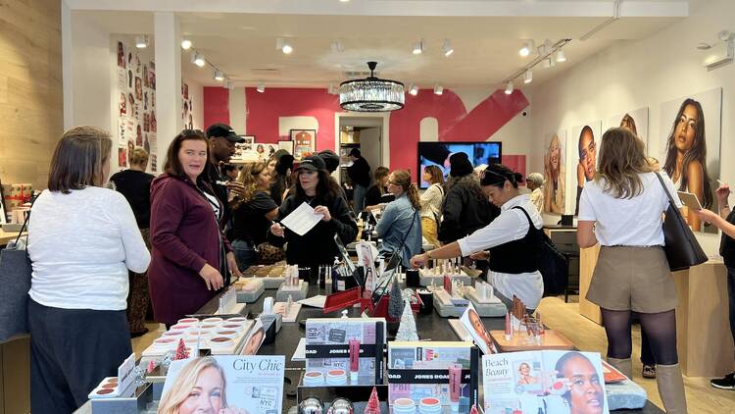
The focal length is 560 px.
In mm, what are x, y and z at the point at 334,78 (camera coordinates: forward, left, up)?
(8703, 512, 1995)

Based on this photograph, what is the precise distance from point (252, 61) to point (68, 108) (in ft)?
10.6

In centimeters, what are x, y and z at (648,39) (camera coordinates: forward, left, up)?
(553, -278, 166)

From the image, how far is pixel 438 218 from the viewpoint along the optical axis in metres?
5.73

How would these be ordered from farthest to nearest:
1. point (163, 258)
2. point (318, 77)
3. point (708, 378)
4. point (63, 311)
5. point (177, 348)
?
point (318, 77) > point (708, 378) > point (163, 258) > point (63, 311) > point (177, 348)

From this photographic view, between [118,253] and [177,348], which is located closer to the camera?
[177,348]

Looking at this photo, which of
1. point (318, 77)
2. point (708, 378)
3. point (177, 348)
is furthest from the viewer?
point (318, 77)

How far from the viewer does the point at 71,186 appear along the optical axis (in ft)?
6.71

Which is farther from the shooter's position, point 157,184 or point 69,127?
point 69,127

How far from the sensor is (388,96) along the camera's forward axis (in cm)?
629

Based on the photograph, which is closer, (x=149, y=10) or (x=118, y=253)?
(x=118, y=253)

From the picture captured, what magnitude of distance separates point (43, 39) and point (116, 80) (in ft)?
5.11

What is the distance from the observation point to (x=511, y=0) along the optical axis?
4.61 meters

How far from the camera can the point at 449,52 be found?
5.80 meters

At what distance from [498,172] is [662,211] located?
0.78 m

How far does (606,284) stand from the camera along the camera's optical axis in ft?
8.46

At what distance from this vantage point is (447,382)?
127 cm

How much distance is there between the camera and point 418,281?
2936mm

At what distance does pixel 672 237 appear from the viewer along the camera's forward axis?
2.49 meters

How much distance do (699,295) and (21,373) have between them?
4399mm

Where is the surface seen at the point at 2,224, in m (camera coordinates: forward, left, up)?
(3.37, 2.21, -0.10)

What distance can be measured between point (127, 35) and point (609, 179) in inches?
210

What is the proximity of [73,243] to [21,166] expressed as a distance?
239 cm
